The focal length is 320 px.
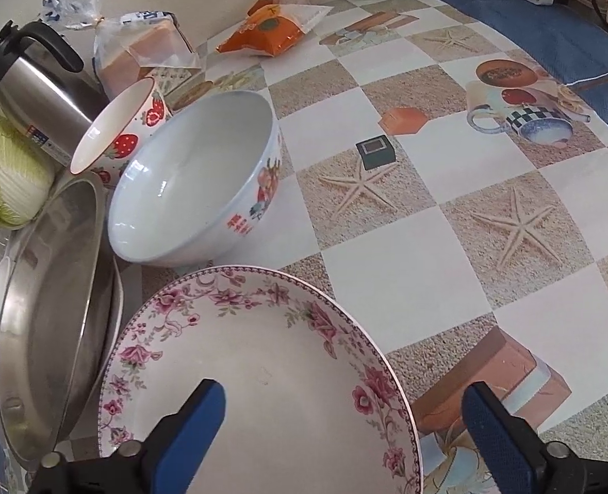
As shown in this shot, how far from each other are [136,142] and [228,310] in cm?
17.2

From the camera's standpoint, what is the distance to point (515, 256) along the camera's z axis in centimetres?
12.6

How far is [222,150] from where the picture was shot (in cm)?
19.8

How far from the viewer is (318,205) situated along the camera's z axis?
0.593ft

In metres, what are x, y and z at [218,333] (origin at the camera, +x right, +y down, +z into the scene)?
(-0.046, 0.044, 0.158)

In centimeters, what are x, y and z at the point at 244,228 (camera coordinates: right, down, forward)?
(-2.8, -0.9, 14.8)

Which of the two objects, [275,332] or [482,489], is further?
[275,332]

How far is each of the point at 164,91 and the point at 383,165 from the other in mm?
324

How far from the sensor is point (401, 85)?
0.674ft

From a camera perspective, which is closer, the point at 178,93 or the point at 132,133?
the point at 132,133

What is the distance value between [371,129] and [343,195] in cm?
5.4

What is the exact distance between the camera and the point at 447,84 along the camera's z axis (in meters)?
0.192

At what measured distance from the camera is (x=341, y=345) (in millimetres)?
121

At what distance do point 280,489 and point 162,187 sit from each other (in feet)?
0.627

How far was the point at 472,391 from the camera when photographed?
8.3cm

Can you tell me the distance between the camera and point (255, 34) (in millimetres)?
270

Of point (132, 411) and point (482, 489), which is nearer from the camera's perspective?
point (482, 489)

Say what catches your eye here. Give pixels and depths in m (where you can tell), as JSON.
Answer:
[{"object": "bagged loaf", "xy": [145, 48]}, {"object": "large steel plate", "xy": [51, 332]}, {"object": "cabbage", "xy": [5, 177]}, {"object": "strawberry bowl", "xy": [124, 131], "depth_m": 0.210}, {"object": "white bowl", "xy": [191, 186], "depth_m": 0.201}, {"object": "steel kettle", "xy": [36, 83]}]
